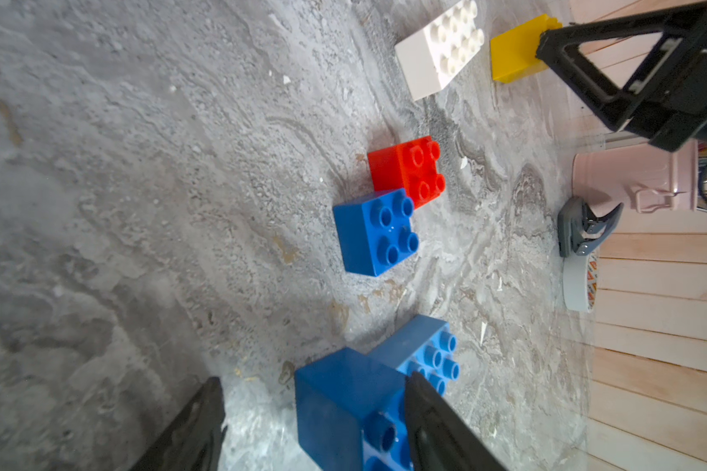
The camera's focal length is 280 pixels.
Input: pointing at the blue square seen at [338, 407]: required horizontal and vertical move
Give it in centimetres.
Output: 0.8 centimetres right / 0.9 centimetres down.
